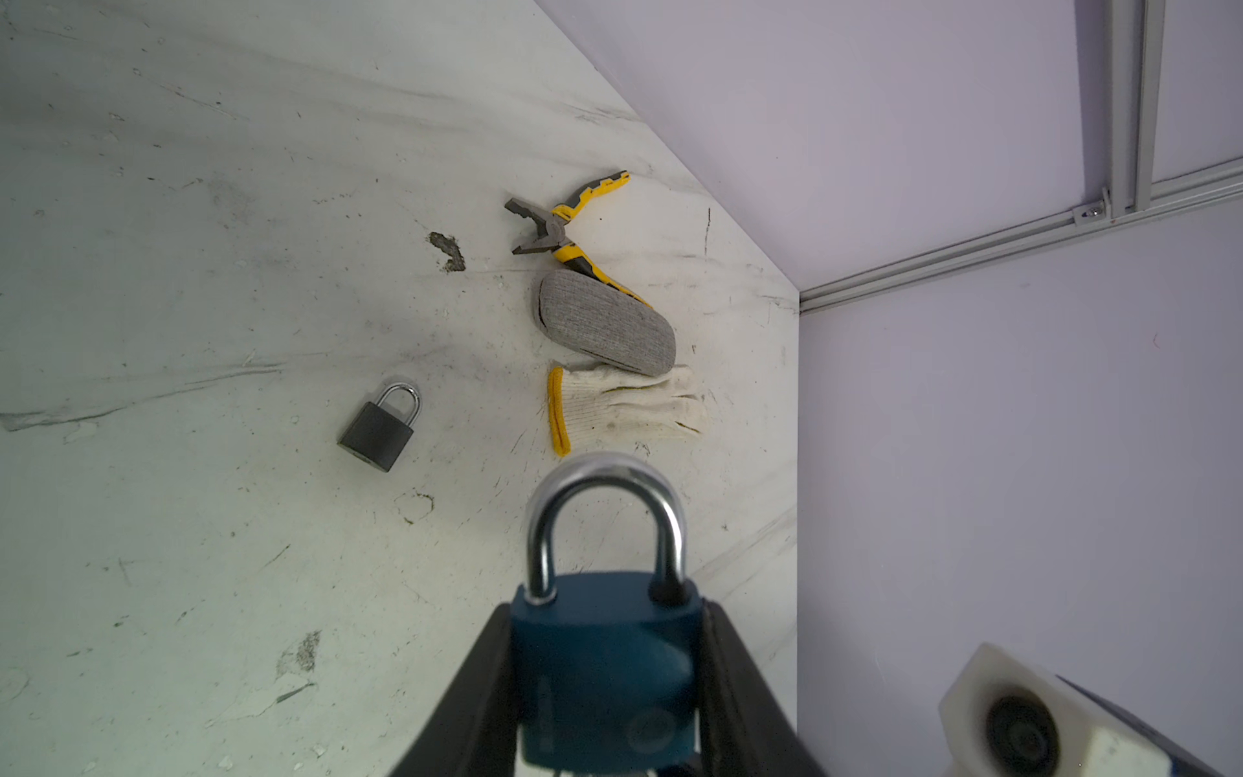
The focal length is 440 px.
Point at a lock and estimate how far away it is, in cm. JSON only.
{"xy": [606, 629], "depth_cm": 8.0}
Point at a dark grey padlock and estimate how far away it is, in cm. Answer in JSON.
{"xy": [377, 435], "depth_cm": 26.3}
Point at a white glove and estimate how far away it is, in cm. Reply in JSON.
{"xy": [606, 403], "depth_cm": 39.4}
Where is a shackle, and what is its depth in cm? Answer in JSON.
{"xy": [589, 471], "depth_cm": 8.2}
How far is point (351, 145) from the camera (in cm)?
28.6
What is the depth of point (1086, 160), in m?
0.497
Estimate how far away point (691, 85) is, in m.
0.496
